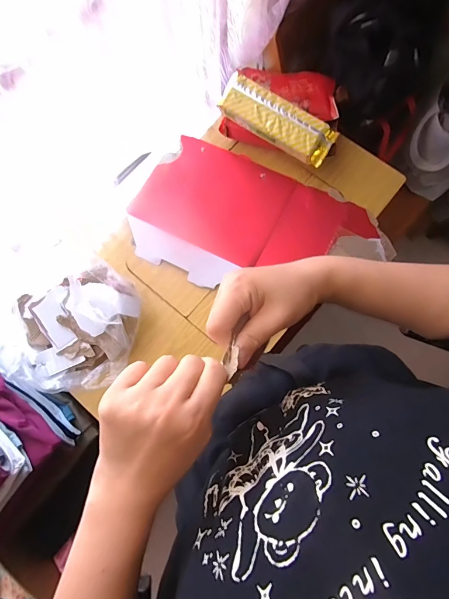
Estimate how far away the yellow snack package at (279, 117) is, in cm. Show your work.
Endpoints: (230, 77), (338, 136)
True size ~ 25.7 cm
Size in the image = sqrt((338 - 230)**2 + (136 - 77)**2) = 123 px
Focal length ~ 340 px
Distance from the camera = focal length * true size / size in the image = 340 * 25.7 / 123 = 71.0 cm
